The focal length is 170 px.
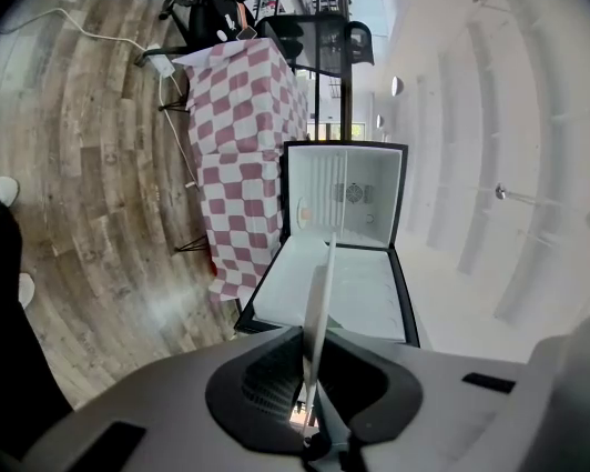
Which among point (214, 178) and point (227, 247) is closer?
point (214, 178)

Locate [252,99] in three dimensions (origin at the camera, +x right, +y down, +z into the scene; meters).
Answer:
(-0.154, -0.471, 0.491)

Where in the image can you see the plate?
(317,305)

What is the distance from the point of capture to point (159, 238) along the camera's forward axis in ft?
2.761

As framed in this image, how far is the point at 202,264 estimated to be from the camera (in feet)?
3.892

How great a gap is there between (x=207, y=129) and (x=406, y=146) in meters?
0.733

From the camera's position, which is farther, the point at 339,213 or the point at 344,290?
the point at 339,213

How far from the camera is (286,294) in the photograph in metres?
0.446

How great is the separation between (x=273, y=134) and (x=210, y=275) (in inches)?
45.42

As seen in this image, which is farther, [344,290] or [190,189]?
[190,189]

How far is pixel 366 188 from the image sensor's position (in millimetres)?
746

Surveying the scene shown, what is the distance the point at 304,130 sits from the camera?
92.6 cm

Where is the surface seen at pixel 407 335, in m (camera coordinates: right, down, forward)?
(0.259, 0.232, 0.299)

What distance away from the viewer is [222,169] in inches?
23.18

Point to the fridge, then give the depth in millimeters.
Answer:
(345, 193), 772 millimeters

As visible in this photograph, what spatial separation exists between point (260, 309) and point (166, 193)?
0.939 m

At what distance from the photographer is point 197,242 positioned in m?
1.083

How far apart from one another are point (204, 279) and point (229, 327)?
633 mm

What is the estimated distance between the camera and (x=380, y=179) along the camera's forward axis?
28.05 inches
